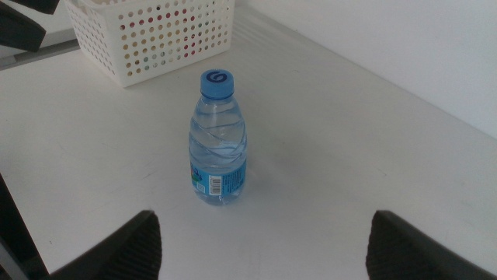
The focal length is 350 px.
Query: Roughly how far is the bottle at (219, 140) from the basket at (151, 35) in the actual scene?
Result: 11.3 inches
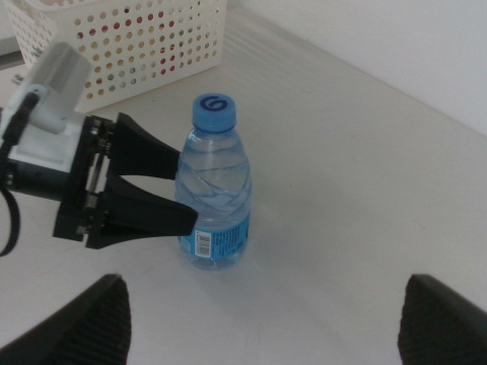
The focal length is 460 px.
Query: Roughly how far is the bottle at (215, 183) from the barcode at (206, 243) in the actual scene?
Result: 2.5 inches
